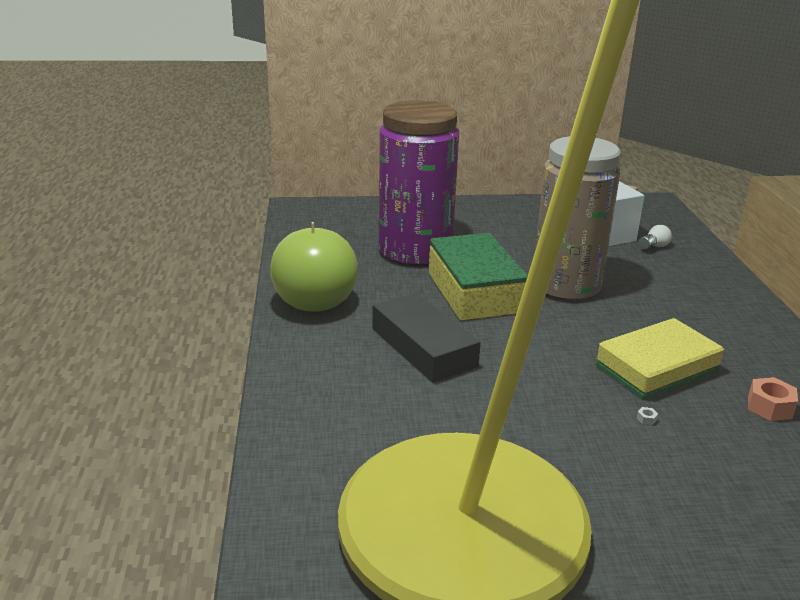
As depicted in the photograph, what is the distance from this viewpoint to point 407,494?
518 millimetres

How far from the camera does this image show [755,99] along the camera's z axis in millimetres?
3361

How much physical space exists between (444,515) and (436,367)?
168 mm

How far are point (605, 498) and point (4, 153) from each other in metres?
3.537

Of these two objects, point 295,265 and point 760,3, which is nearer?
point 295,265

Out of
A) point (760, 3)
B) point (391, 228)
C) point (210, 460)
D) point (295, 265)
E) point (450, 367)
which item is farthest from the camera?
point (760, 3)

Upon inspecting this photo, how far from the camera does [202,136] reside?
12.241ft

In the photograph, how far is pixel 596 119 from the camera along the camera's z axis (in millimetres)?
382

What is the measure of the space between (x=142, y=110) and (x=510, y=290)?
12.223 feet

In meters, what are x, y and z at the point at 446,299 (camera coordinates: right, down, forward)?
(0.044, 0.000, 0.774)

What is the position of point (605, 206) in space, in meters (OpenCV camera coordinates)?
(0.185, -0.084, 0.732)

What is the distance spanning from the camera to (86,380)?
2.038 metres

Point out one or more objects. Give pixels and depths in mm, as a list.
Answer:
- sponge [659, 358]: 652 mm
- jar [416, 179]: 786 mm

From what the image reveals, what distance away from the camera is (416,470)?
0.538 m

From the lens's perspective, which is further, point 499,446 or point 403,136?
point 403,136

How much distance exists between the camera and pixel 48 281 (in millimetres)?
2486

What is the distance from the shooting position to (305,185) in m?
1.248

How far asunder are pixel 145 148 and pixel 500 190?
266.8 centimetres
